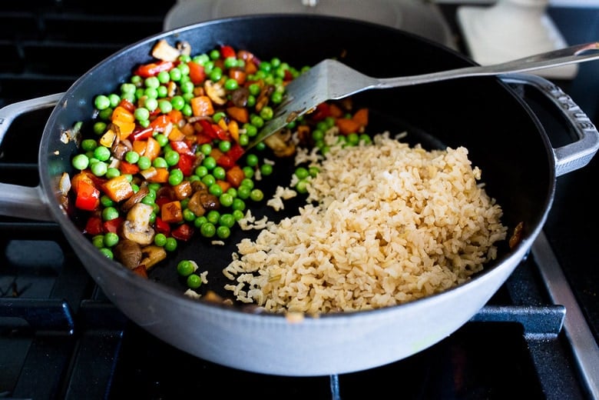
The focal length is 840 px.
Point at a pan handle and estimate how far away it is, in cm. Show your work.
Location: (574, 118)
Edge pixels: (534, 75), (588, 162)
Size in the image = √((588 - 534)² + (162 - 75)²) = 102 px
Real size ≈ 5.7 cm
Depth = focal length × real size / size in the image = 840 × 5.7 / 102 = 46.9 cm
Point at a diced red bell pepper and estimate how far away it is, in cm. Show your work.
Location: (153, 68)
Edge pixels: (134, 73), (173, 63)
Size in the image = √((173 - 134)² + (73 - 63)²) = 40 px
Real size ≈ 2.7 cm
Depth = focal length × real size / size in the image = 840 × 2.7 / 40 = 56.7 cm
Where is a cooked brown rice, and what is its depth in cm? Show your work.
Location: (373, 233)
Edge pixels: (226, 286), (486, 194)
Size in the image = √((486 - 226)² + (286 - 194)²) = 276 px
Real size ≈ 16.1 cm
Depth = focal length × real size / size in the image = 840 × 16.1 / 276 = 49.0 cm
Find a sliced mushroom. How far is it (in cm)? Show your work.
Location: (138, 225)
Edge pixels: (138, 243), (140, 203)
Size in the image = √((140 - 138)² + (243 - 203)²) = 40 px
Real size ≈ 2.4 cm
Depth = focal length × real size / size in the image = 840 × 2.4 / 40 = 50.4 cm
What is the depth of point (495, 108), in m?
0.529
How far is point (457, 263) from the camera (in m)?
0.480
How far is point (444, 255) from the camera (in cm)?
48.4
